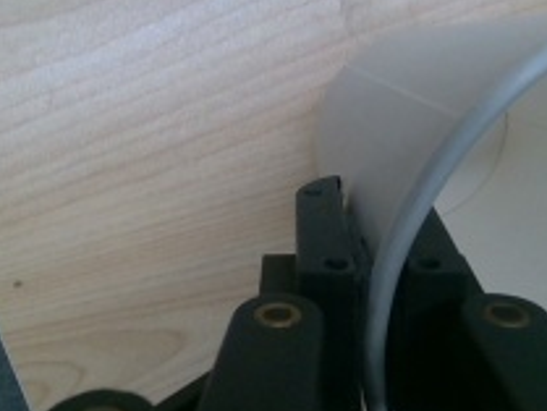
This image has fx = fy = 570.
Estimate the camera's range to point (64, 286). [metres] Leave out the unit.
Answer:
0.198
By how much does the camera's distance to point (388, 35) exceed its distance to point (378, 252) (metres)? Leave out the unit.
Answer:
0.102
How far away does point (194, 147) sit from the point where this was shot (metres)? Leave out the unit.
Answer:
0.192
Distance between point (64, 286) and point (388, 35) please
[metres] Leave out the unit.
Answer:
0.138
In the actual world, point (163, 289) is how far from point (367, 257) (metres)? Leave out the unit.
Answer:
0.124
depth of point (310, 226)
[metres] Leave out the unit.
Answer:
0.093
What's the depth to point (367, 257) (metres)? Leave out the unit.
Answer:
0.088
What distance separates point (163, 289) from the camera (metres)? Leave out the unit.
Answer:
0.198
